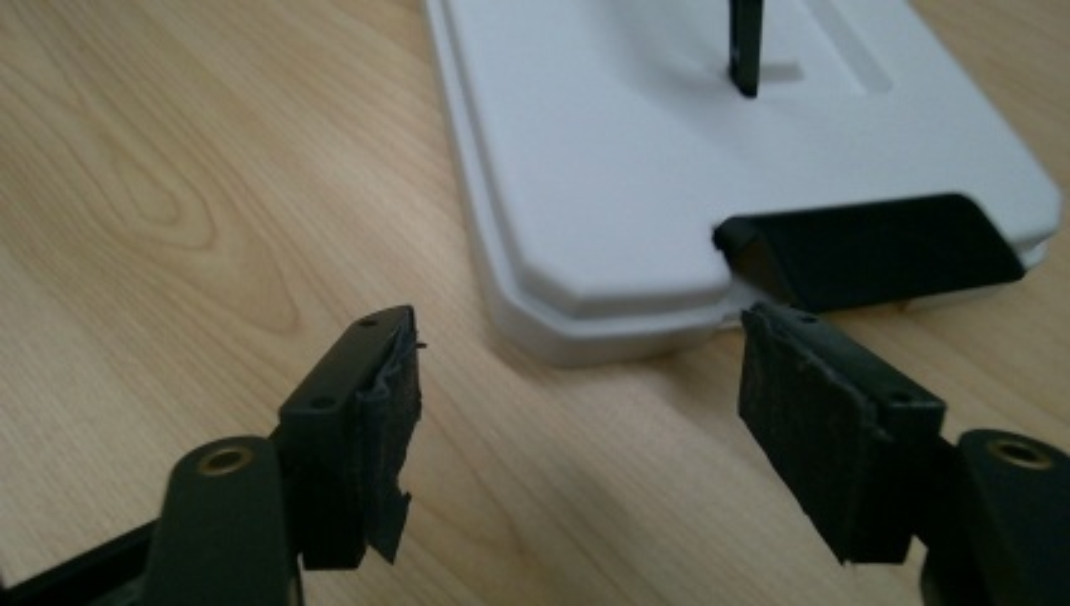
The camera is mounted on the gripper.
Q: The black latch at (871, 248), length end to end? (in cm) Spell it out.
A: seven centimetres
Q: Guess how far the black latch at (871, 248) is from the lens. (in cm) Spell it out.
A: thirteen centimetres
